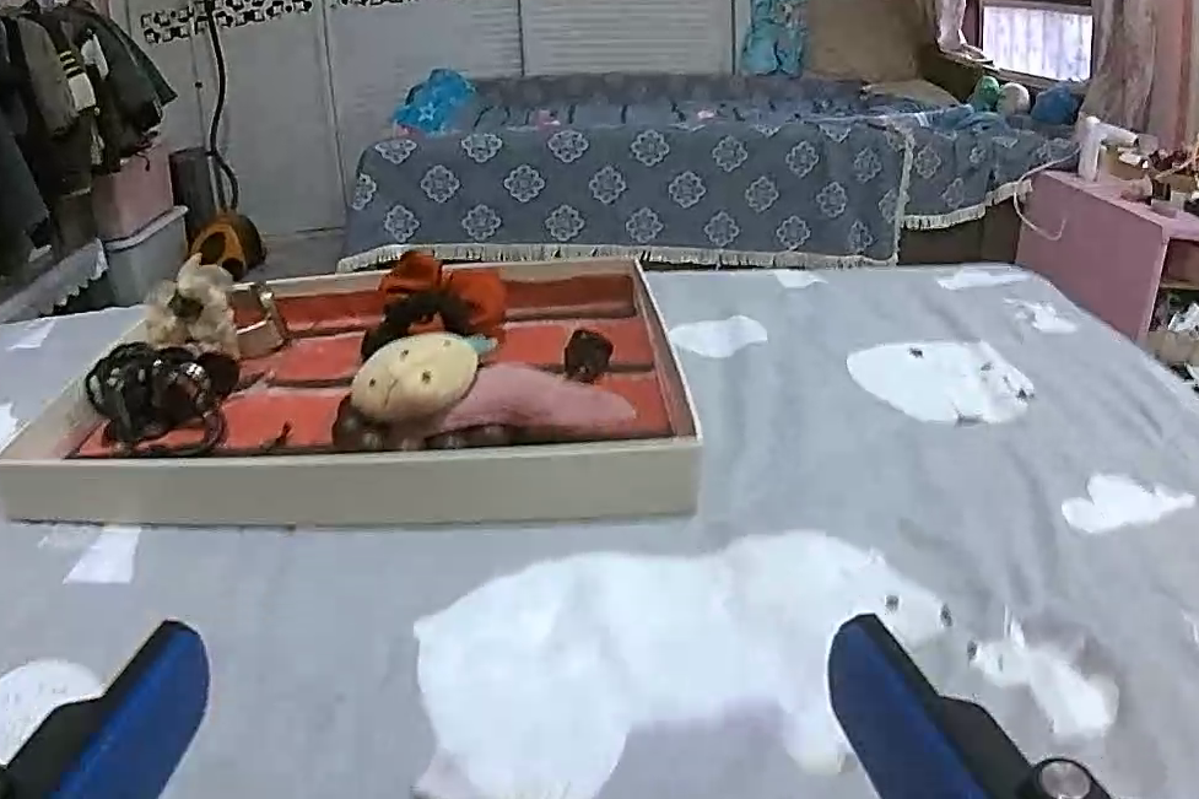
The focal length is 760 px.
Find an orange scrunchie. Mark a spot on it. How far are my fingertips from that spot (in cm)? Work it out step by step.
Where the fingertips would meet: pixel (519, 608), depth ≈ 12.9 cm
Orange scrunchie: pixel (420, 271), depth ≈ 45.5 cm
Ahead = object depth - fingertip depth = 45.5 - 12.9 = 32.6 cm
Right of the fingertips ≈ -5.8 cm
Down from the fingertips ≈ -11.5 cm
Distance = √(ahead² + right² + down²) = √(32.6² + (-5.8)² + (-11.5)²) = 35.1 cm
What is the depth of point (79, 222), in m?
2.48
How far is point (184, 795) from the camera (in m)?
0.19
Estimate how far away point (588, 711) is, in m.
0.22
